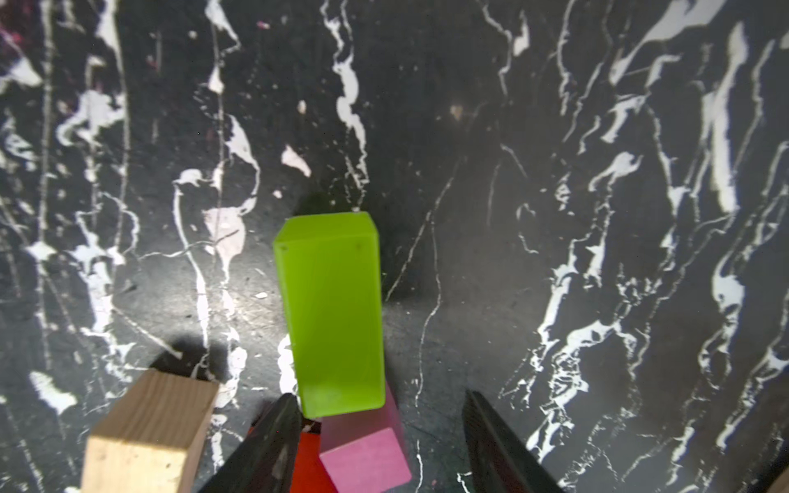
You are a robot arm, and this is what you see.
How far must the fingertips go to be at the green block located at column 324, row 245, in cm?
about 5.9 centimetres
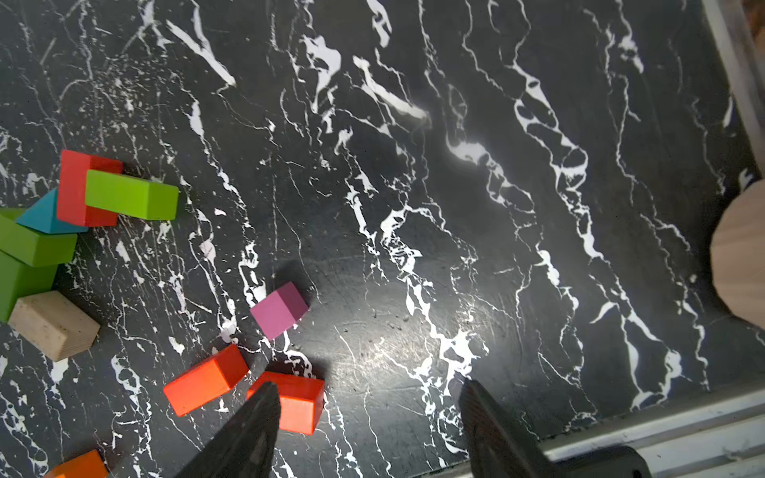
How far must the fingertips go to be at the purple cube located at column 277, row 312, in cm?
about 14.6 centimetres
